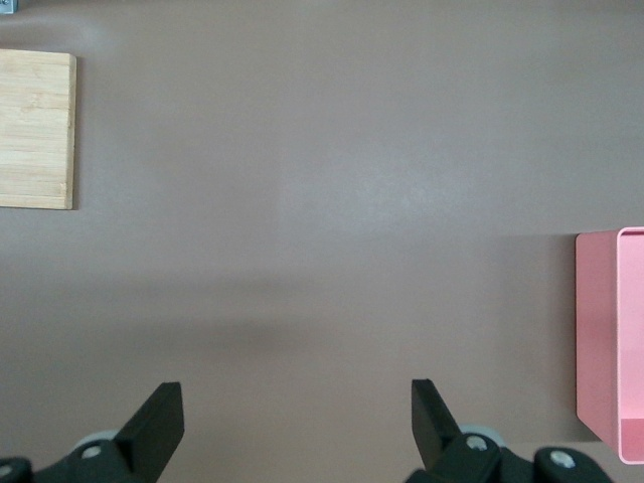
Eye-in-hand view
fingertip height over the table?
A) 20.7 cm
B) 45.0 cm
B
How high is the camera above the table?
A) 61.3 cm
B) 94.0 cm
A
